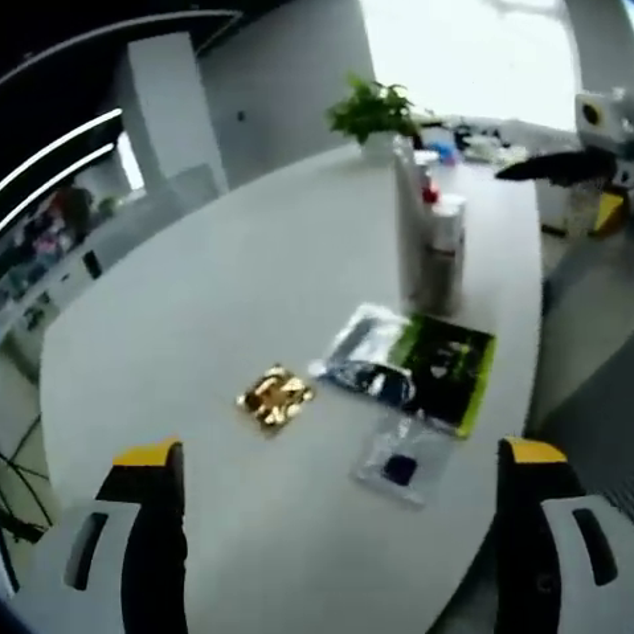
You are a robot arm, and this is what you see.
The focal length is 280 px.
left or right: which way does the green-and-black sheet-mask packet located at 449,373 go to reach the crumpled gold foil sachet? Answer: left
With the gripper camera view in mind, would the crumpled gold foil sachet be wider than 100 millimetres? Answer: No
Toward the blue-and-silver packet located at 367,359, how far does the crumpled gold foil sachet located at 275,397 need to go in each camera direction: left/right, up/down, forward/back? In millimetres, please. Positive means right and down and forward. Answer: +89, -37, +10
